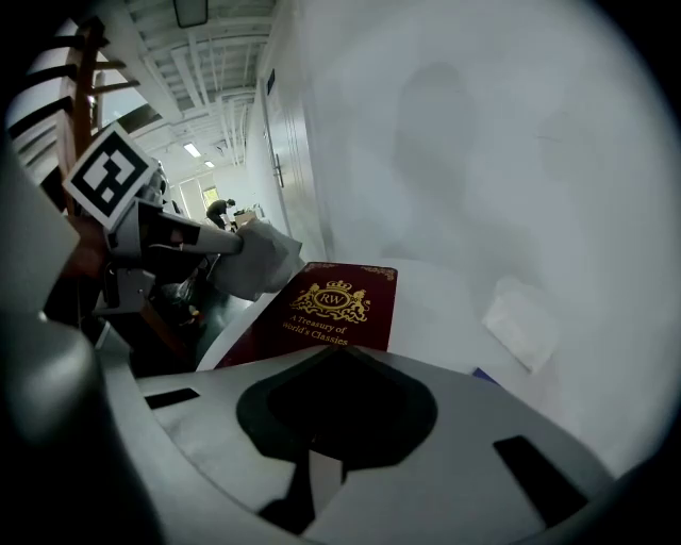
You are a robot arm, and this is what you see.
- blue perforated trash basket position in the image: no blue perforated trash basket visible
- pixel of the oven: not in the image
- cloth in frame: true
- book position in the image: (330, 302)
